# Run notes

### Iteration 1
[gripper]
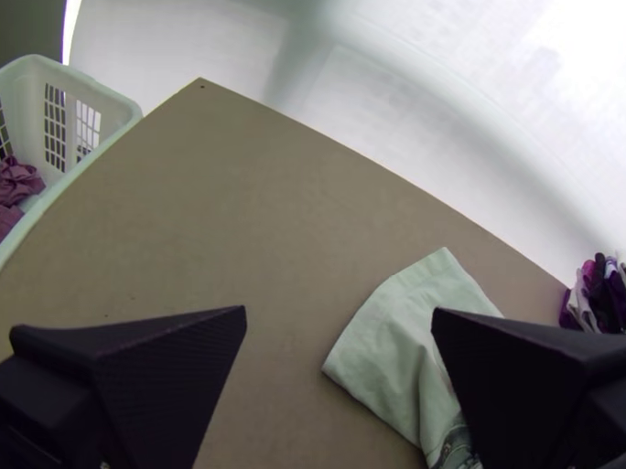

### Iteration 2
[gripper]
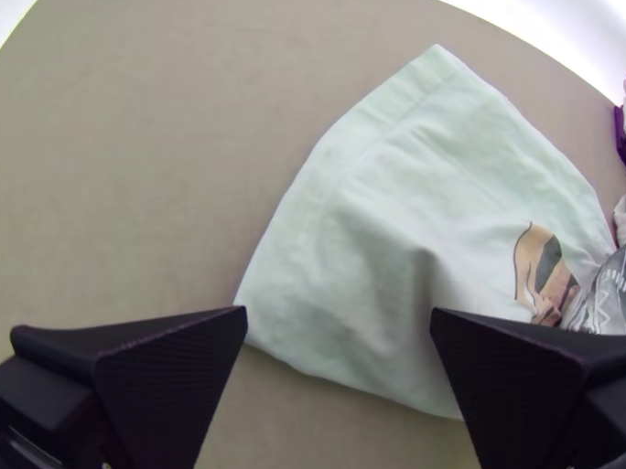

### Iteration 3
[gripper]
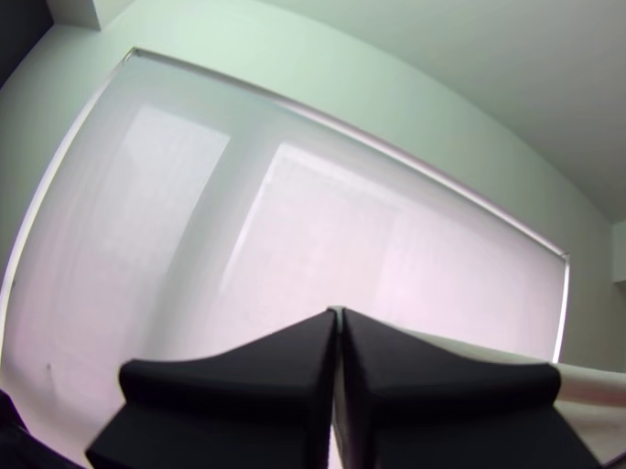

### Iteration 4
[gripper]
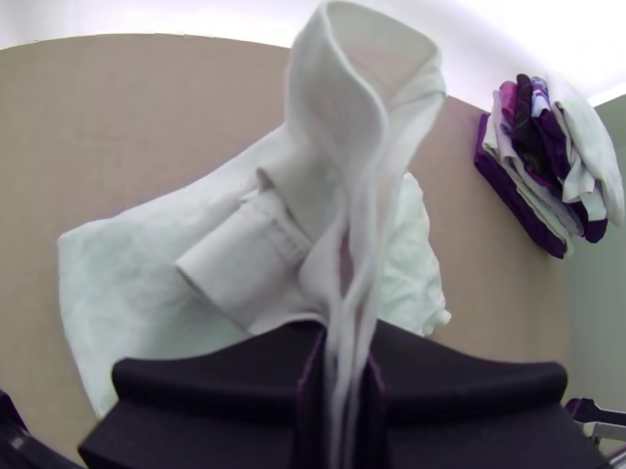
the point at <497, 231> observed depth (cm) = 48.7
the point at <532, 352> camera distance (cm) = 48.6
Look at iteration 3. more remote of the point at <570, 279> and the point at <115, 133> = point at <570, 279>
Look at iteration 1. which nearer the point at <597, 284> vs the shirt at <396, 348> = shirt at <396, 348>
